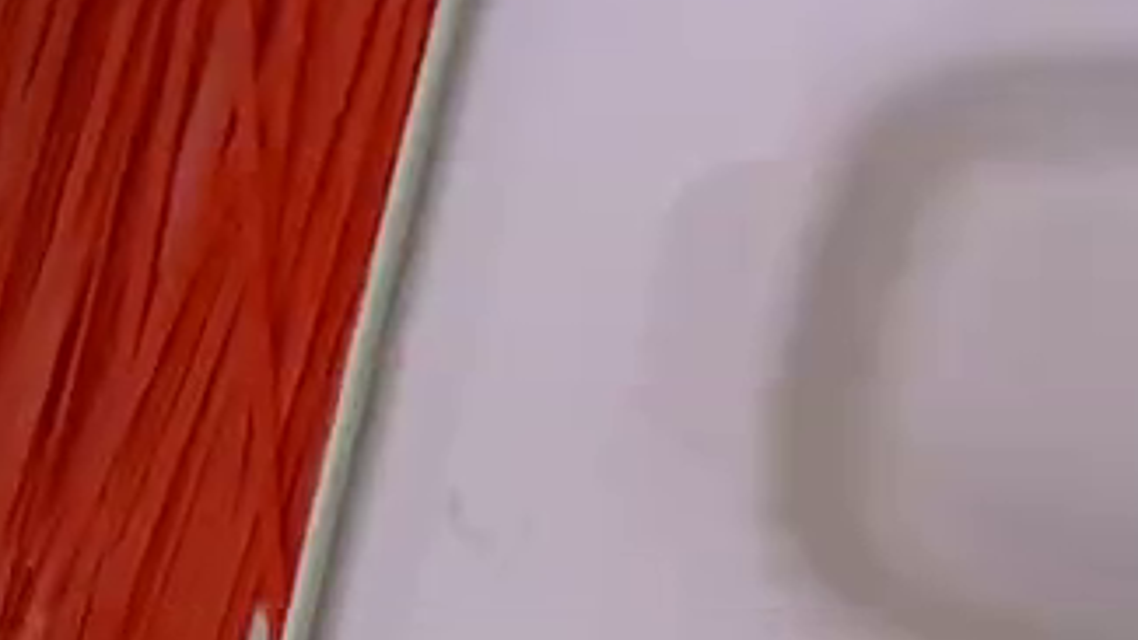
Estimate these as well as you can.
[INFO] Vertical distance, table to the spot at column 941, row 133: 0.8 inches.
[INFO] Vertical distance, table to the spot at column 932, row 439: 0.0 inches.
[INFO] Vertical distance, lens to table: 12.3 inches.
